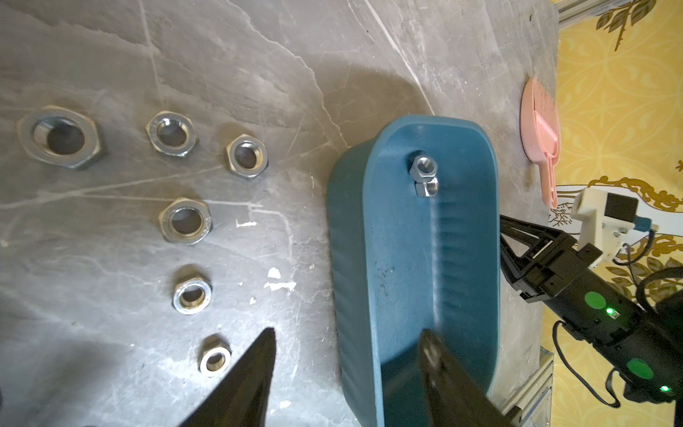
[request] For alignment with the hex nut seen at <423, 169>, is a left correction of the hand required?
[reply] No.
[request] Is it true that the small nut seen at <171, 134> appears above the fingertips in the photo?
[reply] Yes.
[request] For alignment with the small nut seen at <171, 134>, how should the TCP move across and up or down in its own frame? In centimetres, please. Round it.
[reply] The gripper should go 10 centimetres left and 6 centimetres up.
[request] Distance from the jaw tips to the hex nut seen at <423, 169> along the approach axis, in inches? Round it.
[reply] Around 7 inches to go.
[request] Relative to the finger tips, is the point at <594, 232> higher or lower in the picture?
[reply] The point at <594, 232> is higher in the picture.
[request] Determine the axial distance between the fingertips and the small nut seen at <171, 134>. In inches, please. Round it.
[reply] 3 inches.
